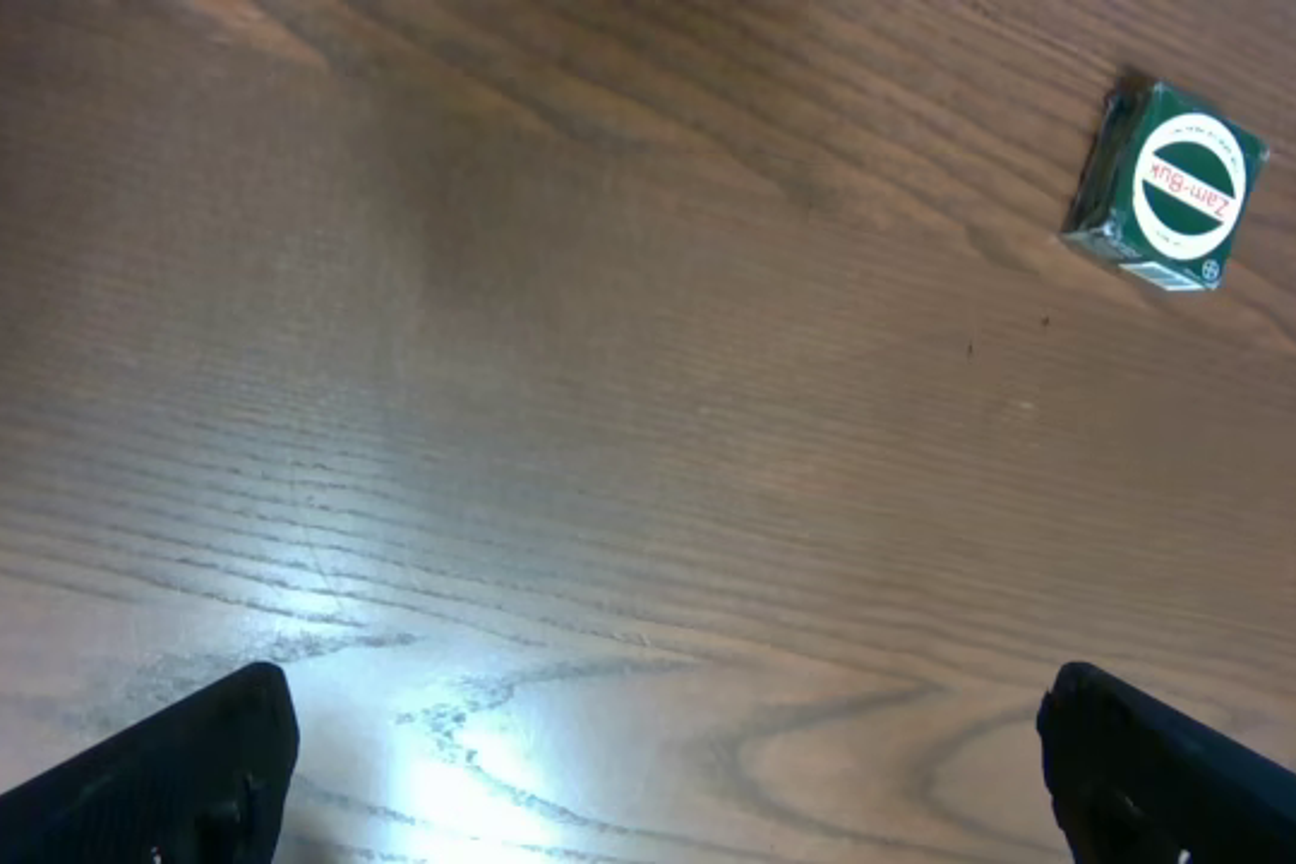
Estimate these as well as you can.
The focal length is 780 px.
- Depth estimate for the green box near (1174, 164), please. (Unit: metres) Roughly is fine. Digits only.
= 0.31
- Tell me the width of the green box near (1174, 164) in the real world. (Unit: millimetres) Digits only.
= 66
